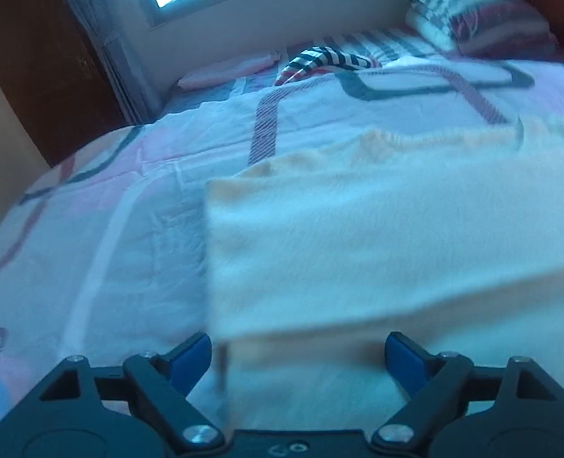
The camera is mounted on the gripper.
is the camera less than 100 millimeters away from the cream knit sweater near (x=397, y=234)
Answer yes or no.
no
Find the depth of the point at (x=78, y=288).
247 millimeters
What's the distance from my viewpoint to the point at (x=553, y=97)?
274 millimeters
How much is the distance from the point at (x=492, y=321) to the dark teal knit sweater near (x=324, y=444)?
I can't see the dark teal knit sweater here.
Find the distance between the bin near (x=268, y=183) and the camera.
I can't tell, because I don't see any bin.
